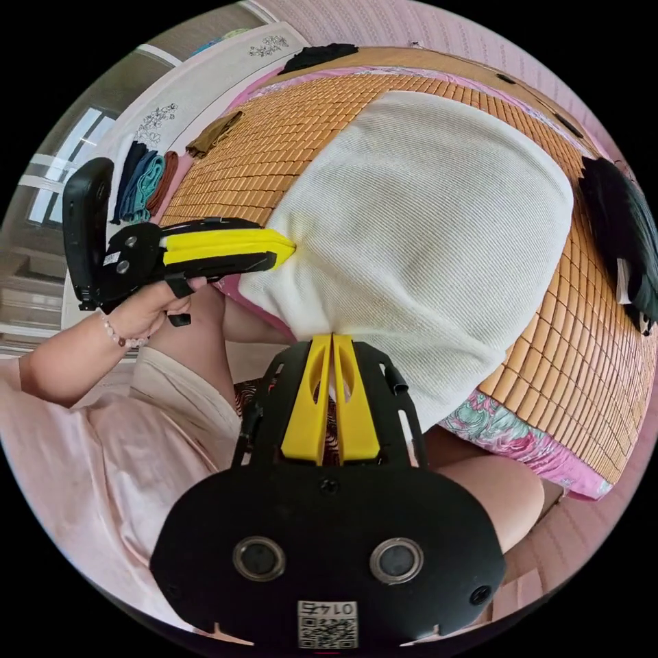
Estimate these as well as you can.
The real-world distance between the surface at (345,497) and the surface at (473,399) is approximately 20.0 cm.
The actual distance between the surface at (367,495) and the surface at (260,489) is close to 3.0 cm.
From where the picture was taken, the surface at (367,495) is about 4.2 cm away.
